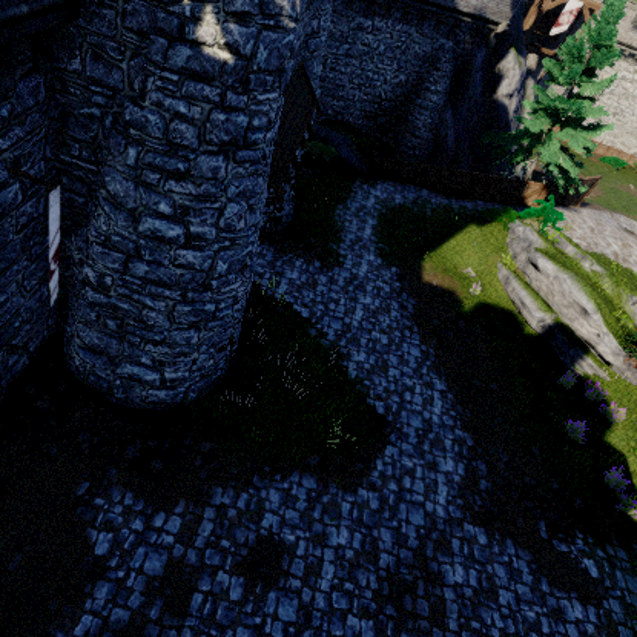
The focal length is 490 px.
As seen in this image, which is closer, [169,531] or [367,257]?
[169,531]

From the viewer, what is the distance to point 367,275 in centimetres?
1884

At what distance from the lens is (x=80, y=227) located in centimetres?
1022

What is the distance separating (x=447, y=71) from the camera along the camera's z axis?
24.9 m

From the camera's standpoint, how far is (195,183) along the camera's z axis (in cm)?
867

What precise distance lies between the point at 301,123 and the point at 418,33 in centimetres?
1398

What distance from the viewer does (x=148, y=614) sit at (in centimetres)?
948

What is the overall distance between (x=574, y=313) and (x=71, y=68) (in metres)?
17.7

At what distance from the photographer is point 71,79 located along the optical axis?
8.05 meters

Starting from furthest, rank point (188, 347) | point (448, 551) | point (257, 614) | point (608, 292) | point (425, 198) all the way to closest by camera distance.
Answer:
point (425, 198)
point (608, 292)
point (448, 551)
point (188, 347)
point (257, 614)

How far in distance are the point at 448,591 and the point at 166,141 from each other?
11.2m

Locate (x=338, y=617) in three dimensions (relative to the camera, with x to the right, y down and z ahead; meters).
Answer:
(0.36, 5.94, 10.62)

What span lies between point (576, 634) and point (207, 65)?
545 inches

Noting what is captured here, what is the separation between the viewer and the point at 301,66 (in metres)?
13.9

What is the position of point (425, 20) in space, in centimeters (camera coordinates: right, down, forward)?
(521, -1455, 2284)

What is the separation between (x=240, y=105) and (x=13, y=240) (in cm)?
504

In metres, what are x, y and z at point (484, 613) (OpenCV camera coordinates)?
(3.53, 6.27, 11.56)

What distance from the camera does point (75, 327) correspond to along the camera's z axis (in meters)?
11.7

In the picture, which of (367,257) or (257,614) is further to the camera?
(367,257)

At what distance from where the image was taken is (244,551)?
1079 cm

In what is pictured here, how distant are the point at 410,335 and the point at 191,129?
37.2 ft

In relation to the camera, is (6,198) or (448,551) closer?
(6,198)

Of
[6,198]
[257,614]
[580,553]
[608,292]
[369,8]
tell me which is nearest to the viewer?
[6,198]
